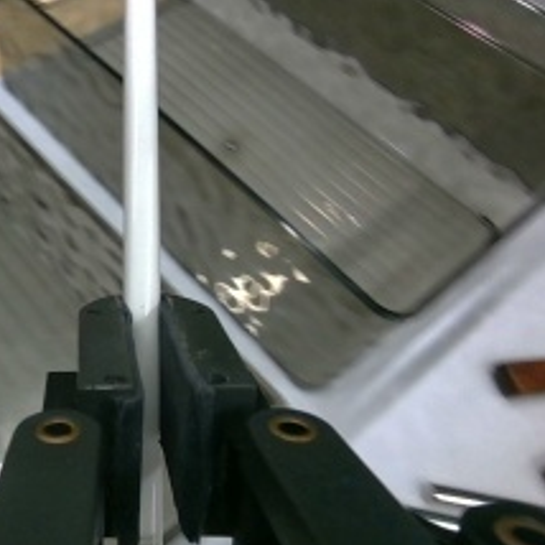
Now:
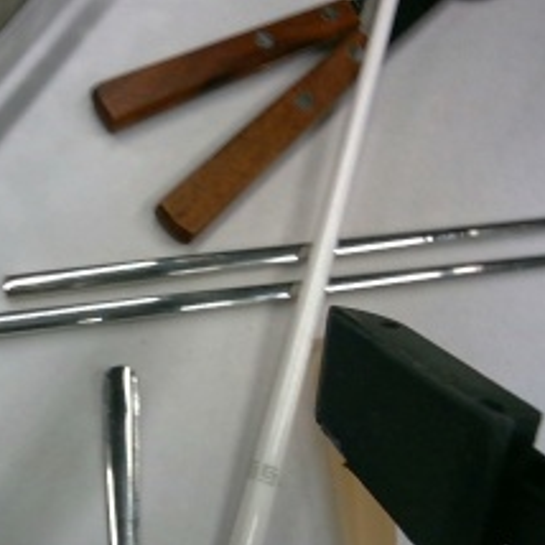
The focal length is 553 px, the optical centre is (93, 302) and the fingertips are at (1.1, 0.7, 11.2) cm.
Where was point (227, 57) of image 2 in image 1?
out of view
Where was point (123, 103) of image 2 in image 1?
[530, 382]
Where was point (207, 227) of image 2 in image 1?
out of view
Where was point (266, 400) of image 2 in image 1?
out of view
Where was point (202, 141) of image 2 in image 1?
out of view
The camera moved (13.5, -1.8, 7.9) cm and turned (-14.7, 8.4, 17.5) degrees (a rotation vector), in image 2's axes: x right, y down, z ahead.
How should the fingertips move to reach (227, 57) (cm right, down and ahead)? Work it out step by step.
In image 1: out of view, so can't triangulate
Depth by eye ≈ 18.1 cm
Right of the camera = (x - centre x) · depth / focal length = (227 - 93) · 18.1 / 553 = 4.4 cm
Down from the camera = (y - centre y) · depth / focal length = (57 - 302) · 18.1 / 553 = -8.0 cm
From the fingertips = (right, down, depth) - fingertips = (4.4, -8.0, 18.1) - (1.1, 0.7, 11.2) = (3.3, -8.7, 6.9) cm
Is that point where the fingertips would close? no
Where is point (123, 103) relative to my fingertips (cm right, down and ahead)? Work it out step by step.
In image 1: (530, 382)
Lens distortion: small
Without the rotation = (530, 382) rotated by (14.7, -8.4, -17.5) degrees = (403, 126)
Shift in x = 403 - 123 = 280 px
Pixels from centre = 403 - 93 = 310 px
Depth = (focal length · move right - pixels from centre · move ahead) / shift = (553 · 13.5 - 310 · 7.9) / 280 = (7465.5 - 2449) / 280 = 5016.5 / 280 = 17.9 cm
Right of the camera = (x - centre x) · depth / focal length = (123 - 93) · 17.9 / 553 = 1.0 cm
Down from the camera = (y - centre y) · depth / focal length = (103 - 302) · 17.9 / 553 = -6.4 cm
From the fingertips = (right, down, depth) - fingertips = (1.0, -6.4, 17.9) - (1.1, 0.7, 11.2) = (-0.1, -7.1, 6.7) cm
Is that point where the fingertips would close? no
